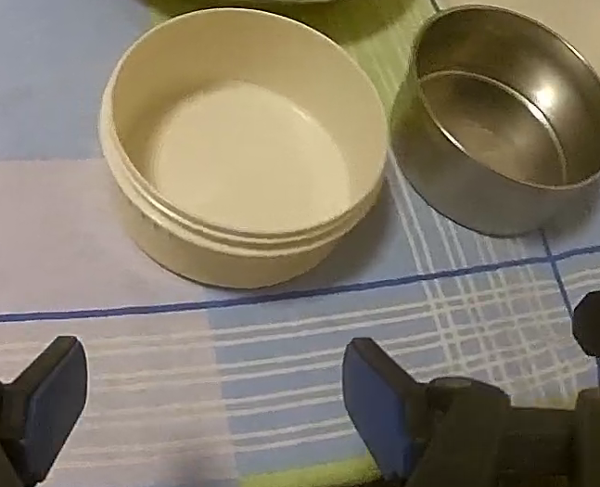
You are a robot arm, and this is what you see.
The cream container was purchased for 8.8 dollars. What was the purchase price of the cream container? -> 8.8 dollars
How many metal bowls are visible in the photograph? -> There is one metal bowl.
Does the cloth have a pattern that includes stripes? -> Yes, it does.
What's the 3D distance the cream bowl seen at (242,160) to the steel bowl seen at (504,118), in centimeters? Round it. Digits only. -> 15
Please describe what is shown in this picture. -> A round cream container and a round metal container stand empty on a patterned cloth in blue, pale and green tones, with dark gripper fingers visible at the lower edge.
